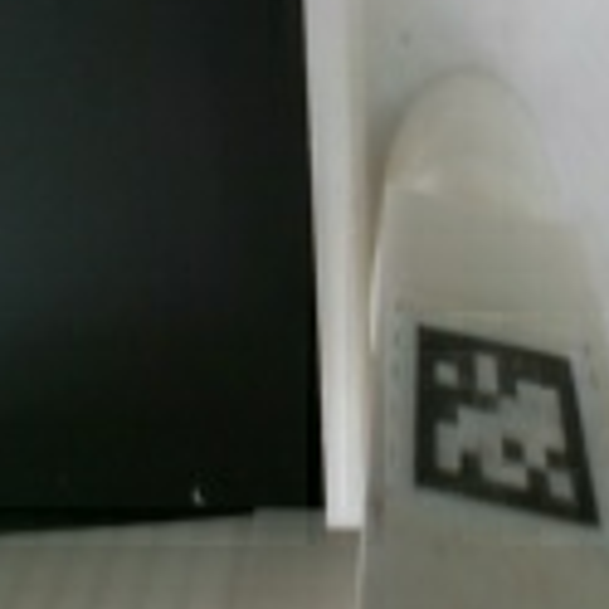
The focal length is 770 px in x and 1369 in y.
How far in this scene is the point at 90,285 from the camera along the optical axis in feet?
0.561

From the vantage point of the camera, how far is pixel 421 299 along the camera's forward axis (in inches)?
3.91

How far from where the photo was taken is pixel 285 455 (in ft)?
0.575

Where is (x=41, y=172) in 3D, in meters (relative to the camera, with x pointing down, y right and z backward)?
(-0.015, -0.053, -0.166)

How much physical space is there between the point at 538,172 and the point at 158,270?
0.262 feet

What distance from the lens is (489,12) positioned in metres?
0.140

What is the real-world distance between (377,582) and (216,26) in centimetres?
9.4

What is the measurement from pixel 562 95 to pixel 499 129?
0.047ft

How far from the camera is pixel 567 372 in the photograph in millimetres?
91

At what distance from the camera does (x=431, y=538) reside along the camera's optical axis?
7.5 centimetres

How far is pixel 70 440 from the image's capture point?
0.183 metres

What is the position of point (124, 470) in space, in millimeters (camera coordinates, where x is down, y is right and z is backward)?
(21, -41, -183)

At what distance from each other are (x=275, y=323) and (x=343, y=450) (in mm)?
37

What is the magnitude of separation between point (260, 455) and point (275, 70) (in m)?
0.051

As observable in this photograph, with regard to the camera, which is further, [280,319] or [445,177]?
[280,319]

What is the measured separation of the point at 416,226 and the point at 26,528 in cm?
12.0

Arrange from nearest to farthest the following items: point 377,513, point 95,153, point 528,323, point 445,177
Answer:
point 377,513 < point 528,323 < point 445,177 < point 95,153

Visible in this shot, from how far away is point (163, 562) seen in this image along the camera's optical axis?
17.8 centimetres

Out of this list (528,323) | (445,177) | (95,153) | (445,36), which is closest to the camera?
(528,323)

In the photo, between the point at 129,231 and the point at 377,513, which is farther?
the point at 129,231

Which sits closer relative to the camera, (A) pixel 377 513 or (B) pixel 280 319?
(A) pixel 377 513

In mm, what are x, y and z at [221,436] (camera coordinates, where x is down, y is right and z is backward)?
(17, -18, -177)

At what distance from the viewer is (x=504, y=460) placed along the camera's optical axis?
8.1 centimetres
